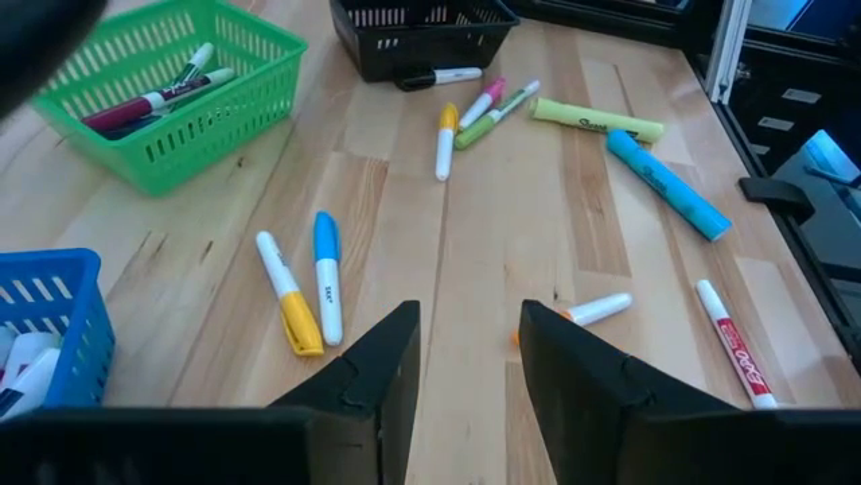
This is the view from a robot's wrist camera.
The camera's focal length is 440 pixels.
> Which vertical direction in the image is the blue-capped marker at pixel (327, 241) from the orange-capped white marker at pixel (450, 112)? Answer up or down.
Down
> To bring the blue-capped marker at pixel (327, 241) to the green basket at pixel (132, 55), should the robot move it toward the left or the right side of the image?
Left
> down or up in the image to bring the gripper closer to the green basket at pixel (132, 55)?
Up
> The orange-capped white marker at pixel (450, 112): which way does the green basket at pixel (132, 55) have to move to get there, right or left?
Right
